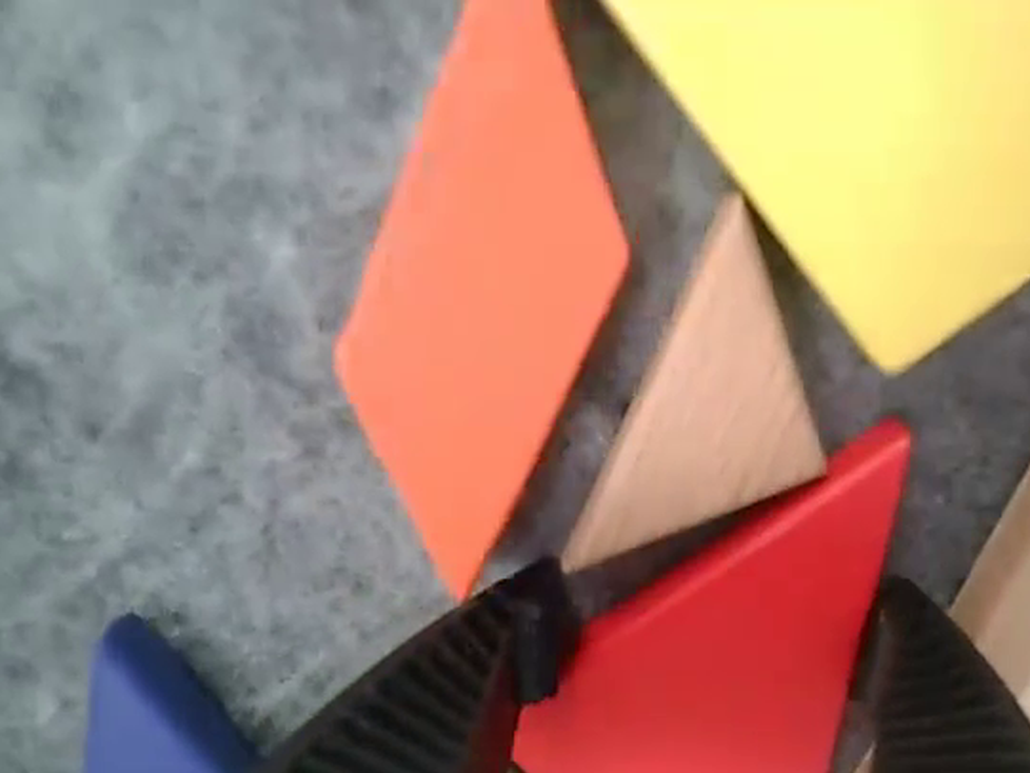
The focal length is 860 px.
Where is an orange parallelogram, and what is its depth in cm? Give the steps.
Position in the image: (482, 372)
Edge pixels: (372, 248), (594, 333)
Size in pixels = √((594 - 372)² + (333 - 248)²) = 238 px
Actual size ≈ 2.6 cm
Distance from the camera = focal length · actual size / size in pixels = 860 · 2.6 / 238 = 9.4 cm
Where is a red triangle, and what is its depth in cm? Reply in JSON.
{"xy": [730, 667], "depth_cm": 11.7}
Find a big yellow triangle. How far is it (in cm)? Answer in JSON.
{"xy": [911, 134], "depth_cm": 9.0}
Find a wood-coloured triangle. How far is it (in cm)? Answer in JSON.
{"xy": [711, 408], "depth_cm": 10.3}
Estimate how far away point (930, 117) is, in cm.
9.0
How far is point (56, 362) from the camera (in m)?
0.111
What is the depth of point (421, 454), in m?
0.104
